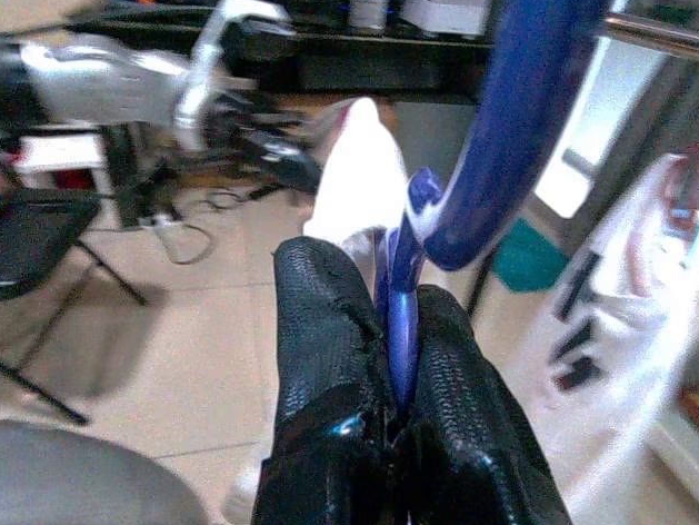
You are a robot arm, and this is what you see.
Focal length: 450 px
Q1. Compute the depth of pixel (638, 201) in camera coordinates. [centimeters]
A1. approximately 41.4 cm

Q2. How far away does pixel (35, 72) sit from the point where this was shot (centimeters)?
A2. approximately 29.9 cm

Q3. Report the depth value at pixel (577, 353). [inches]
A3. approximately 18.7 in

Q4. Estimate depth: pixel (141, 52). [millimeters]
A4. approximately 312 mm

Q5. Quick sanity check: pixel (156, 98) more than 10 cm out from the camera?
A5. yes

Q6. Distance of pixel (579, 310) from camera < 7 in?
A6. no

